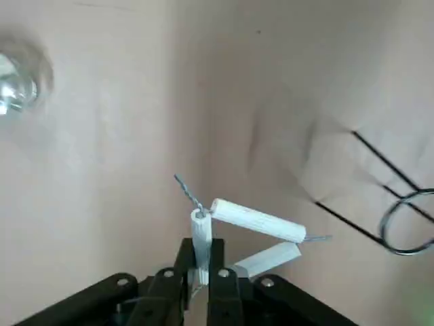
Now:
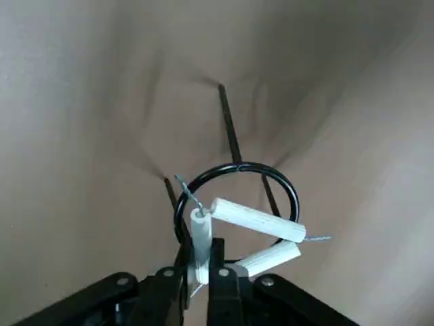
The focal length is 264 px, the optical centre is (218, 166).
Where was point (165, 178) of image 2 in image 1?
[316, 202]
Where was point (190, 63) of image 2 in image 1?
[332, 122]
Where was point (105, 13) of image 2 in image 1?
[279, 104]
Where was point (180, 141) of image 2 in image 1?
[324, 174]
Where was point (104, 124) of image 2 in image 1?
[275, 172]
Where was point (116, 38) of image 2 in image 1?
[286, 117]
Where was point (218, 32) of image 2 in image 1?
[350, 98]
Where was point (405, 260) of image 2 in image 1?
out of view
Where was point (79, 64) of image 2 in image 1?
[261, 138]
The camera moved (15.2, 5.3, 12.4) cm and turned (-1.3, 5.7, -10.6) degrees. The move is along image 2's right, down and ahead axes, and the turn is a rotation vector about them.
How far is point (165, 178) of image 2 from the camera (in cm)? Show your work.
Same point in image 1: (316, 202)
Lens distortion: small
Corrected for the turn = (316, 202) rotated by (1.3, -5.7, 10.6) degrees = (280, 209)
Shift in x = 280 − 165 = 115 px
Pixels from centre = 280 − 218 = 62 px
Depth = (focal length × move right − pixels from centre × move ahead) ÷ shift = (264 × 15.2 − 62 × 12.4) ÷ 115 = (4012.8 − 768.8) ÷ 115 = 3244 ÷ 115 = 28.2 cm
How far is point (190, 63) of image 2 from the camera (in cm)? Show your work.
Same point in image 1: (332, 122)
Lens distortion: small
Corrected for the turn = (332, 122) rotated by (1.3, -5.7, 10.6) degrees = (309, 136)
Shift in x = 309 − 190 = 119 px
Pixels from centre = 309 − 218 = 91 px
Depth = (focal length × move right − pixels from centre × move ahead) ÷ shift = (264 × 15.2 − 91 × 12.4) ÷ 119 = (4012.8 − 1128.4) ÷ 119 = 2884.4 ÷ 119 = 24.2 cm
